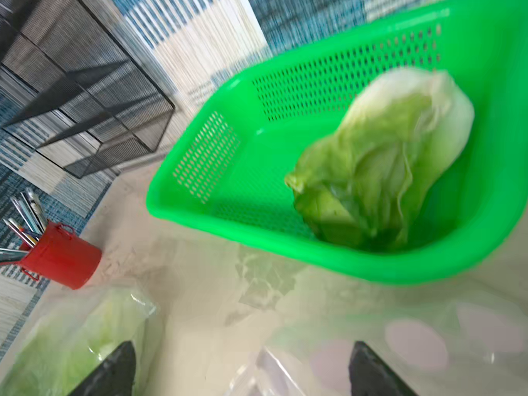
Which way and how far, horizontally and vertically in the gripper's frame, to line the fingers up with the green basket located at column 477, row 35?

202 millimeters to the right; 115 millimeters up

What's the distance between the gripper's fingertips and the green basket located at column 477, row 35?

310 millimeters

